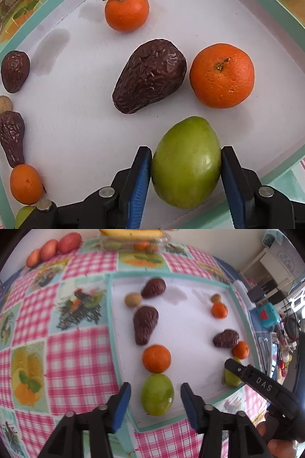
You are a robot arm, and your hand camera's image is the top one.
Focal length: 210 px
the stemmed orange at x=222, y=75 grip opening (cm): 3.7
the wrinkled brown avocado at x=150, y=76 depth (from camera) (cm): 12.0
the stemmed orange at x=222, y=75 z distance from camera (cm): 11.1
